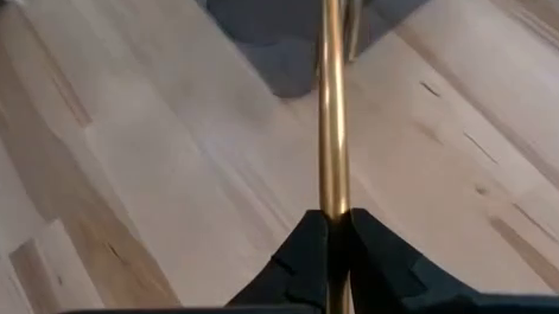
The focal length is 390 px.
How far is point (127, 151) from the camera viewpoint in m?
0.282

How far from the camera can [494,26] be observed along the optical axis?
250 millimetres

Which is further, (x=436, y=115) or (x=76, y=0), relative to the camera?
(x=76, y=0)

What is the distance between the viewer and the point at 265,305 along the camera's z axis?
0.058 metres

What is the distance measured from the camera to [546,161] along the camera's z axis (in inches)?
8.69

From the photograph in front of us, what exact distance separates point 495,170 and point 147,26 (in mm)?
273

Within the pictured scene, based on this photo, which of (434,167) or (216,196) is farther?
(216,196)

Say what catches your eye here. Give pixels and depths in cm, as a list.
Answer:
- thin brown stick-like utensil (328, 90): 12.2 cm

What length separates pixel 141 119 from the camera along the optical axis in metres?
0.287

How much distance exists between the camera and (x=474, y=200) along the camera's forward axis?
0.224 m

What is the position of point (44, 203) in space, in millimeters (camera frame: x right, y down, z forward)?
(-169, 34, 284)

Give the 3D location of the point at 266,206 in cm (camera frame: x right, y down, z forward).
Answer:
(-0.8, 3.2, 25.0)

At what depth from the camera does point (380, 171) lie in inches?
9.46

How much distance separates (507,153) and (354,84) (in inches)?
4.14

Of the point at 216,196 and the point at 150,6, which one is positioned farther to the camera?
the point at 150,6

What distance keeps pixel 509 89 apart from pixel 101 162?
28.3 centimetres

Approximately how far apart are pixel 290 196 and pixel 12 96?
0.798ft

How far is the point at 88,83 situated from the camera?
306 millimetres
